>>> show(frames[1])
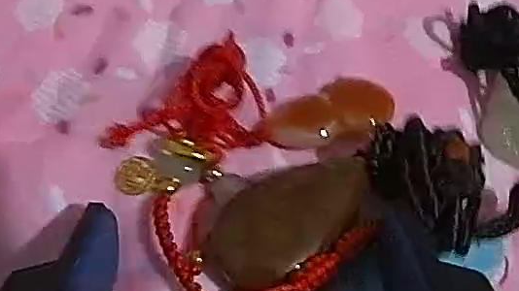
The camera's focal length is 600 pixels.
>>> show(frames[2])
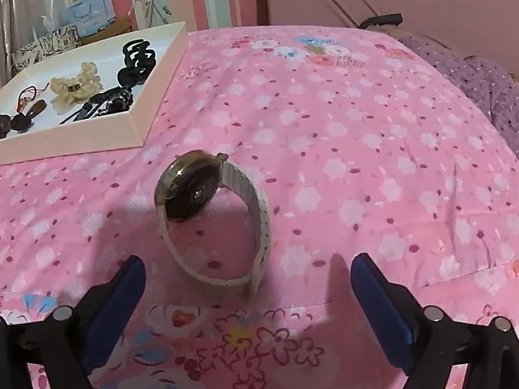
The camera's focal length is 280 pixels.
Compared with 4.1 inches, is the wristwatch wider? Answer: Nope.
